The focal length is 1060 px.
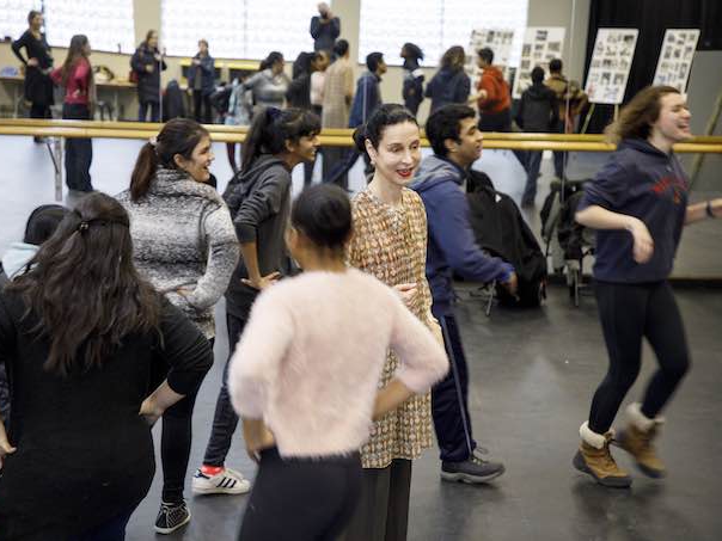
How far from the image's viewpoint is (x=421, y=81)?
30.4ft

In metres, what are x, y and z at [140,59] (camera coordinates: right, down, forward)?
(-1.81, -1.74, 8.70)

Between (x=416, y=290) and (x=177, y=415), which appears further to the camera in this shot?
(x=177, y=415)

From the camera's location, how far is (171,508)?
3733mm

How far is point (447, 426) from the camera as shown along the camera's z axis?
4229mm

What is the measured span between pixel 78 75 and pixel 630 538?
6.02 m

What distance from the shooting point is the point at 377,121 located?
10.1 ft

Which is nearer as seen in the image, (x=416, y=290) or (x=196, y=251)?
(x=416, y=290)

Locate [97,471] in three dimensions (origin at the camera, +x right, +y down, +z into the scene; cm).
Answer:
(-59, 45, 236)

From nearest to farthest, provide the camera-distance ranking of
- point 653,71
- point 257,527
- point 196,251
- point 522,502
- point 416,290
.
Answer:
1. point 257,527
2. point 416,290
3. point 196,251
4. point 522,502
5. point 653,71

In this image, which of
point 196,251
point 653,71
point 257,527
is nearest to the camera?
point 257,527

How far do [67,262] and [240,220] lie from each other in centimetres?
154

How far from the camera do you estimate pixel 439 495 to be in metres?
4.17

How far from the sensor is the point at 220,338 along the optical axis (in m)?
6.34

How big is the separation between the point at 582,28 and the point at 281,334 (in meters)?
7.54

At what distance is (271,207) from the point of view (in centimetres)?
390

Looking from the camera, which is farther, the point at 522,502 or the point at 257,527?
the point at 522,502

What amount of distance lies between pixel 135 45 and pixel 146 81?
1.08 ft

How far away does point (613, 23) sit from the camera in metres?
8.81

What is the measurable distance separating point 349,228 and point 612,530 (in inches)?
86.0

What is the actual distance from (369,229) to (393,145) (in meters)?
0.28

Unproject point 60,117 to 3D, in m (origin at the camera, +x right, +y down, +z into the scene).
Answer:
(-2.31, -1.18, 8.14)

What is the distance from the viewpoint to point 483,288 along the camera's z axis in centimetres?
748
